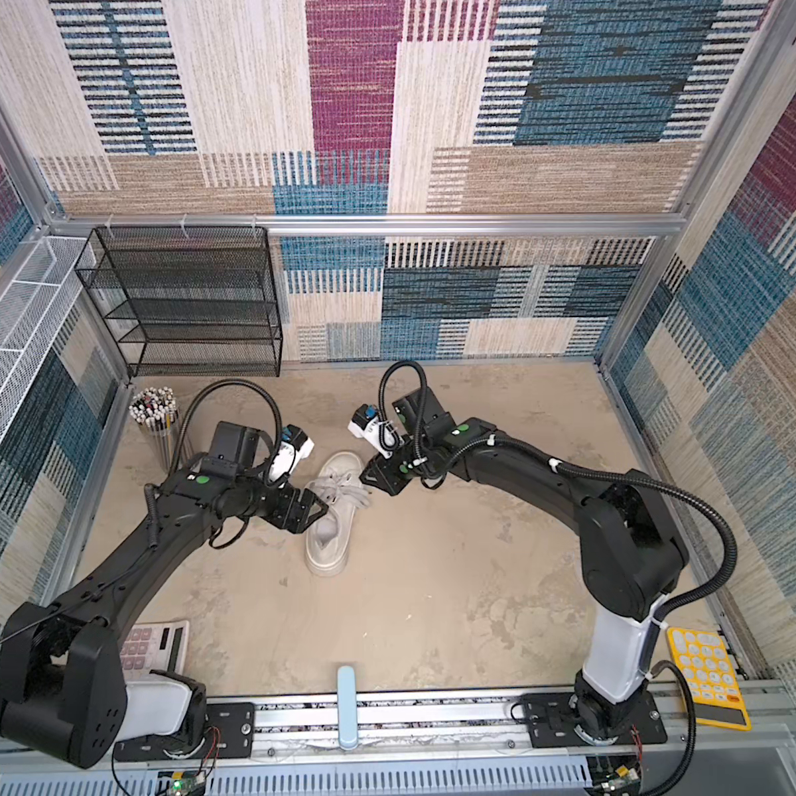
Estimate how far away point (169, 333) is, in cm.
117.9
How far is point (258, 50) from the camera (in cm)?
74.5
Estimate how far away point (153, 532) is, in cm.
53.0
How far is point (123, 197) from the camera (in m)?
0.923
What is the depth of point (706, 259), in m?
0.917
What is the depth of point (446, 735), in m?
0.749
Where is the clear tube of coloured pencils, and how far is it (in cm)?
(156, 410), 90.5 cm
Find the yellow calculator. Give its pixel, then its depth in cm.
(705, 653), 80.4 cm
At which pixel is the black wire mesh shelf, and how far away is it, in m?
(171, 296), 1.105 m
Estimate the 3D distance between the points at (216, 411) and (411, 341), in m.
0.492
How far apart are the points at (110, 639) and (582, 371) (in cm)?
115.3
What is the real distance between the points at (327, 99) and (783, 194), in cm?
70.6
